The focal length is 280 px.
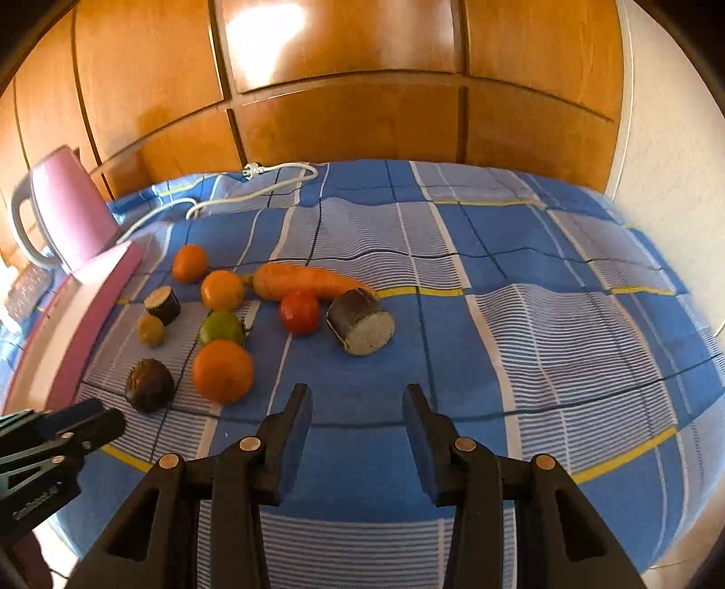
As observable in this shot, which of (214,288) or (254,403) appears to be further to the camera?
(214,288)

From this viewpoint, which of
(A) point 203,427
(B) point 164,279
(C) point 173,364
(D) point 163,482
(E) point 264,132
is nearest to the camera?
(D) point 163,482

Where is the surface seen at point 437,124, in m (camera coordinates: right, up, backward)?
(0.136, 0.320, -0.372)

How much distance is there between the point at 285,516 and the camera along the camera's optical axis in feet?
0.348

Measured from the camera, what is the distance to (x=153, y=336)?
0.601 ft

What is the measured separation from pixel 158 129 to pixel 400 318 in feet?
1.872

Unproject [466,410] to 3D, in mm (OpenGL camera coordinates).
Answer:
(59, -51, -135)

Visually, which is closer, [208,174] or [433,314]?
[433,314]

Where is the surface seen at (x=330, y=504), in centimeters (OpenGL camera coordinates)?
(-1.3, -9.1, -11.0)

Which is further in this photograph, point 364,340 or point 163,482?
point 364,340

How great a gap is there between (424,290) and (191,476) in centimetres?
19.1

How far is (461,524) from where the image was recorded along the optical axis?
0.154ft

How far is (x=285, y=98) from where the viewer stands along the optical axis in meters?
0.341

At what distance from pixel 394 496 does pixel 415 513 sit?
1.4 cm

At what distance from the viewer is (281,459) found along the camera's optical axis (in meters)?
0.072

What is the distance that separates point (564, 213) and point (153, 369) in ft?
1.587

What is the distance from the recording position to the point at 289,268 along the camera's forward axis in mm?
203

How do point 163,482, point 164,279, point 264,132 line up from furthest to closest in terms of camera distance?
point 264,132 > point 164,279 > point 163,482

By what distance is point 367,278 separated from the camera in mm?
225

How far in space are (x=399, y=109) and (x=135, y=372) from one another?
485mm

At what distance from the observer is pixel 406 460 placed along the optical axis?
12.3 centimetres

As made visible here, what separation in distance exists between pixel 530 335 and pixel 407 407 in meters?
0.120

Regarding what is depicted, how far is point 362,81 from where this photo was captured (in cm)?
32.4
